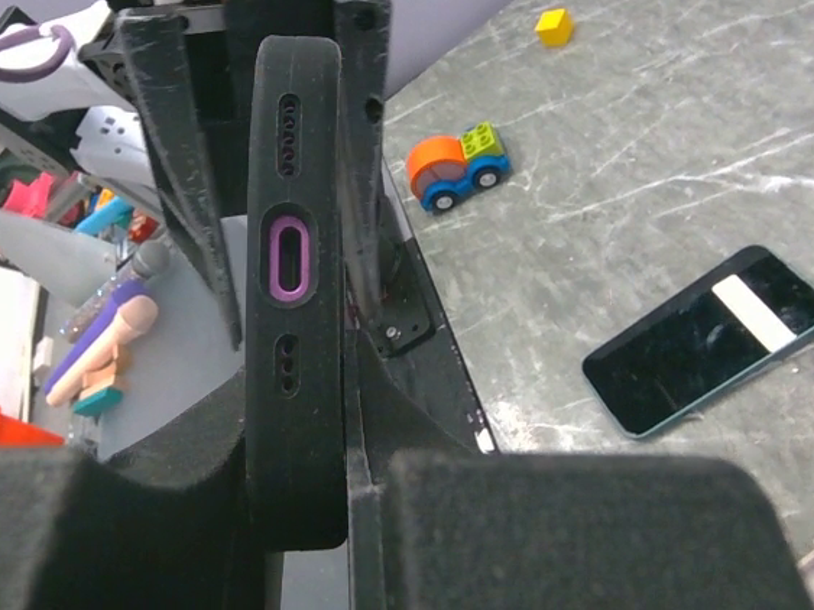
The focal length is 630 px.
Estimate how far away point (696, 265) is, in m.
0.444
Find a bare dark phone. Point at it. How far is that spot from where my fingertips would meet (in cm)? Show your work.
Where the fingertips would meet: pixel (321, 339), depth ≈ 14.9 cm
Bare dark phone: pixel (749, 312), depth ≈ 40.0 cm
Forward = object depth - fingertip depth = 40.0 - 14.9 = 25.1 cm
Right of the fingertips ≈ 26.6 cm
Down from the fingertips ≈ 1.5 cm
Distance = sqrt(forward^2 + right^2 + down^2) = sqrt(25.1^2 + 26.6^2 + 1.5^2) = 36.6 cm
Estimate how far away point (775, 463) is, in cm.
35.9
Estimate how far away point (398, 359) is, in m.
0.573
